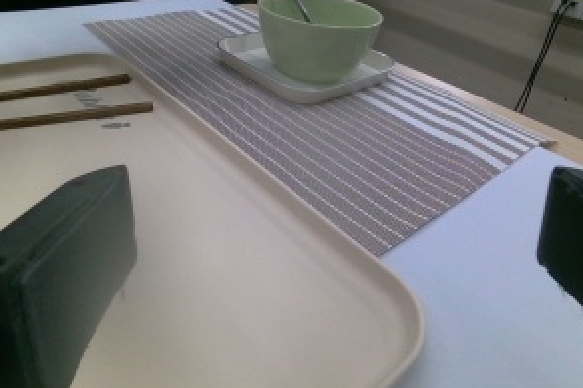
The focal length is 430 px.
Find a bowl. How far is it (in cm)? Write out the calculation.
Location: (317, 50)
Edges: (261, 26), (368, 48)
Apparent size = √((368 − 261)² + (48 − 26)²) = 109 px
Actual size ≈ 10.1 cm
Depth = focal length × actual size / apparent size = 430 × 10.1 / 109 = 39.8 cm
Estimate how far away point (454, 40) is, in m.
1.45
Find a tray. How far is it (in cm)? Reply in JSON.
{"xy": [261, 307], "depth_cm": 20.1}
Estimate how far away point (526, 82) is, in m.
1.35
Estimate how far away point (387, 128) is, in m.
0.37
